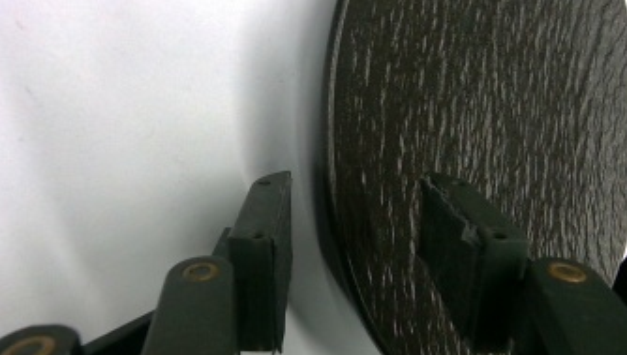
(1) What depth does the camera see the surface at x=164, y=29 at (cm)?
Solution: 10.0 centimeters
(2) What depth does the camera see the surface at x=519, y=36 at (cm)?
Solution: 17.7 centimeters
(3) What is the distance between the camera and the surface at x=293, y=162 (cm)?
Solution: 12.1 centimeters
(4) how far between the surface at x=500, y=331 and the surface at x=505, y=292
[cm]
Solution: 0.8 centimeters
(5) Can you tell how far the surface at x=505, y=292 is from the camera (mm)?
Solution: 70 millimeters
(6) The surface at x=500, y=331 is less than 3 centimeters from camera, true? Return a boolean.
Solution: false
